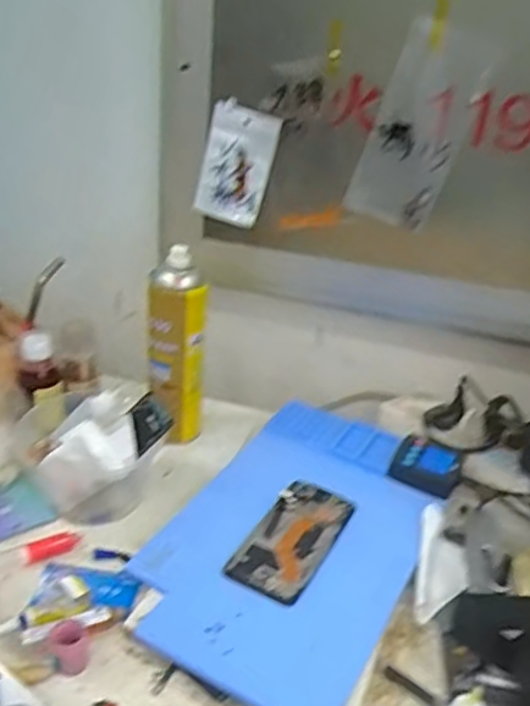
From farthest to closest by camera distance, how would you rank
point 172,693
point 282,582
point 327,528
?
point 327,528 → point 282,582 → point 172,693

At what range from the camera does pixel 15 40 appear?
0.990 meters

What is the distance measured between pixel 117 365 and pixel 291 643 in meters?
0.614

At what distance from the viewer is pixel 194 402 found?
81.7 centimetres

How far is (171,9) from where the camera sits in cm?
73.7

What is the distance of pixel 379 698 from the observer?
0.542m

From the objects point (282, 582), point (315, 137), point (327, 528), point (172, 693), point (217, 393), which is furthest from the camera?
point (217, 393)

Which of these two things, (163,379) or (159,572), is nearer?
(159,572)

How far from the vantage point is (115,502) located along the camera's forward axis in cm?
70.5

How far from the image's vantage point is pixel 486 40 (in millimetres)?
687

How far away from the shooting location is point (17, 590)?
601 millimetres

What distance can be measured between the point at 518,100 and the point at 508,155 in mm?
51

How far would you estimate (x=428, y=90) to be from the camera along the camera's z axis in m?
0.715

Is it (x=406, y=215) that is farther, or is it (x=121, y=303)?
(x=121, y=303)

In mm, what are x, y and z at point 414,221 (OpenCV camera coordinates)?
(162, -141, 768)

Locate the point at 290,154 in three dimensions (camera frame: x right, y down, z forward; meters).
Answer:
(0.027, -0.216, 0.774)

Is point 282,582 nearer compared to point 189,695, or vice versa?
point 189,695

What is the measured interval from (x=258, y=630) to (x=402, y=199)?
46.6 cm

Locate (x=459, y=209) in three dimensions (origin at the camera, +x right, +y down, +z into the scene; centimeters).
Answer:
(20.6, -15.1, 75.6)

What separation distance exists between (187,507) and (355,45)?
48.9cm

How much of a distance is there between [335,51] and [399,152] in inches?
4.68

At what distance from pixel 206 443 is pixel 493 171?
17.37 inches

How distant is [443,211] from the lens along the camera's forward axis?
75.9 cm
